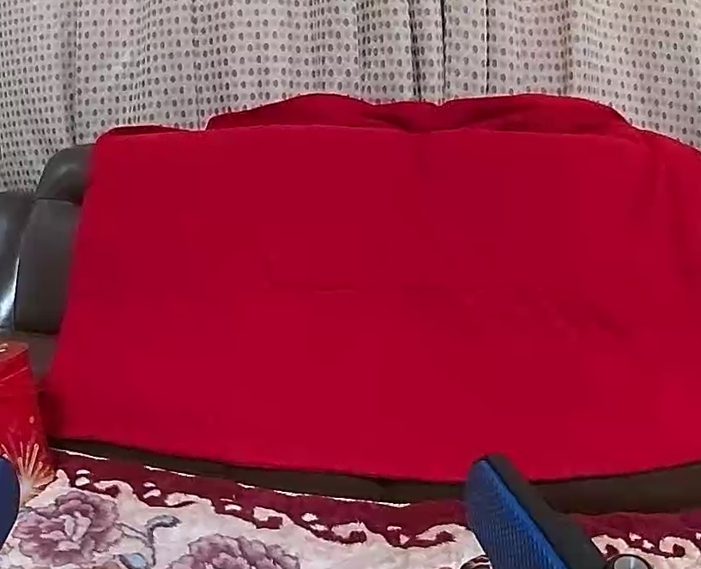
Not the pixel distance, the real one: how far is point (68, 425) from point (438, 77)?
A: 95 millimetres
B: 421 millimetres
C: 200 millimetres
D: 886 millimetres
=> D
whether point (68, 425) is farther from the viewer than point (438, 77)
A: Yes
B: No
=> B
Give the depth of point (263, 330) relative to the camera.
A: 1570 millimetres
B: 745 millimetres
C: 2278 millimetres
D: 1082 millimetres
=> B
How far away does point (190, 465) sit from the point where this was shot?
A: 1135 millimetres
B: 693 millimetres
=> B
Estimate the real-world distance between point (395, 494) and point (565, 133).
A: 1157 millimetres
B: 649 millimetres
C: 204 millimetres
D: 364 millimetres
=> B
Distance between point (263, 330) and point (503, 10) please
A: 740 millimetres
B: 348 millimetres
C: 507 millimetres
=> A
